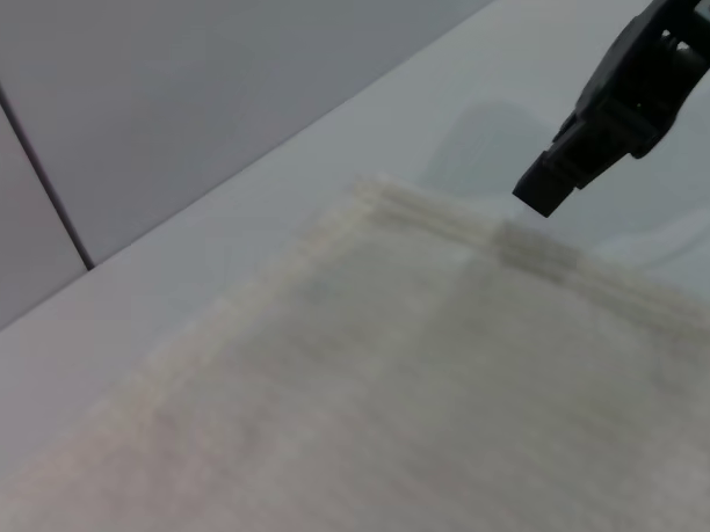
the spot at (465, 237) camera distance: 0.367 metres
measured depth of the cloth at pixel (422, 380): 0.300 metres
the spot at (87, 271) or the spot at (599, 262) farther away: the spot at (87, 271)
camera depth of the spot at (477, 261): 0.351 metres
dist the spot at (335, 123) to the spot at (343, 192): 0.084 metres
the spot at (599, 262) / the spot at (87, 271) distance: 0.272 metres
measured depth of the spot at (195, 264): 0.388 metres
